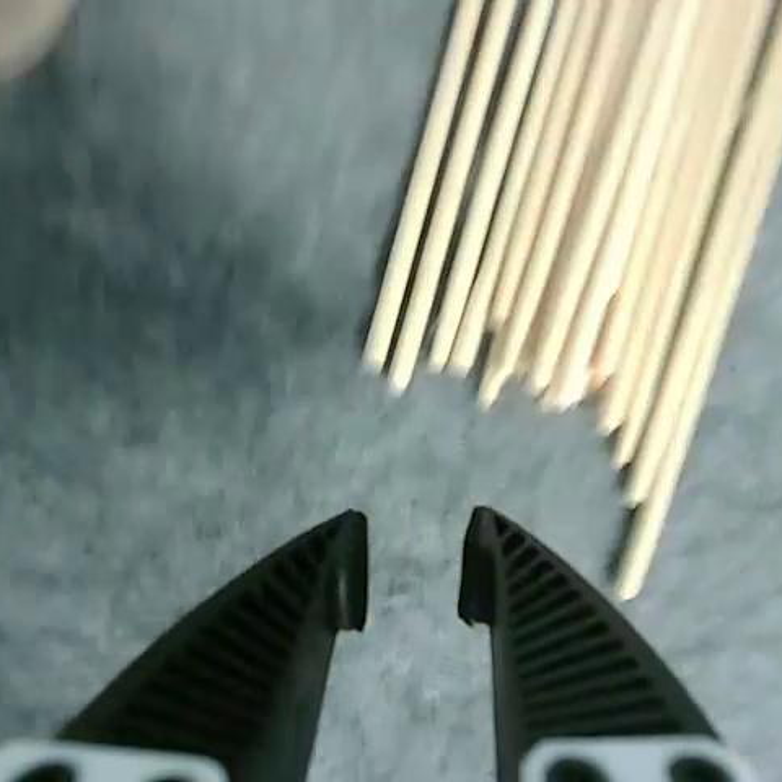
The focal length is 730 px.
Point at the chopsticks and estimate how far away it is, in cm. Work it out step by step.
Position in the image: (580, 228)
Edges: (404, 198), (735, 303)
Span in pixels = √((735 - 404)² + (303 - 198)²) = 347 px
Actual span ≈ 8.9 cm
Distance from the camera = focal length × actual span / span in pixels = 730 × 8.9 / 347 = 18.7 cm
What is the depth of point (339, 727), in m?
0.176
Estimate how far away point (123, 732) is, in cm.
7.9
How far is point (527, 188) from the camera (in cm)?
18.8
